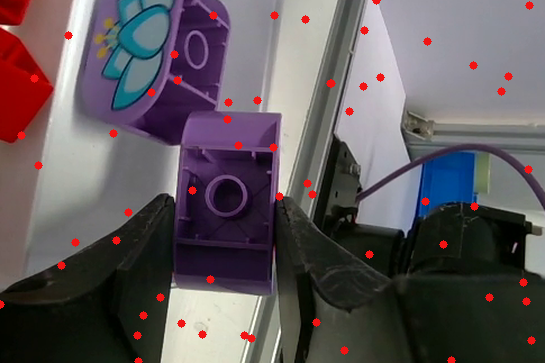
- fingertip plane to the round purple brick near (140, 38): 4 cm.
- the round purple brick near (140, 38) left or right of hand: Left.
